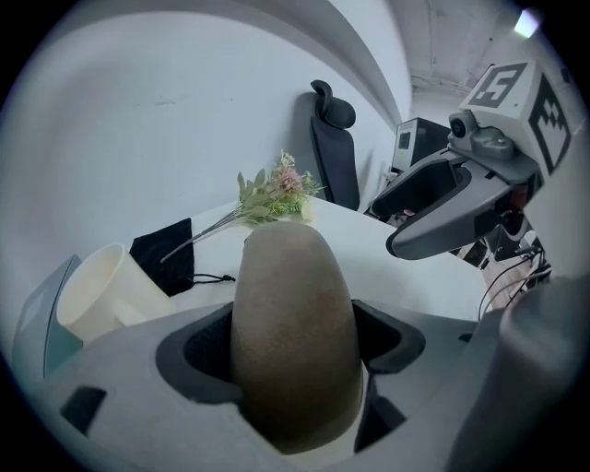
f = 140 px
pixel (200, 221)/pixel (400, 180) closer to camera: pixel (400, 180)
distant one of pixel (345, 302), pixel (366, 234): pixel (366, 234)
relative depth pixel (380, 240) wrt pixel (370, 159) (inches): -40.2
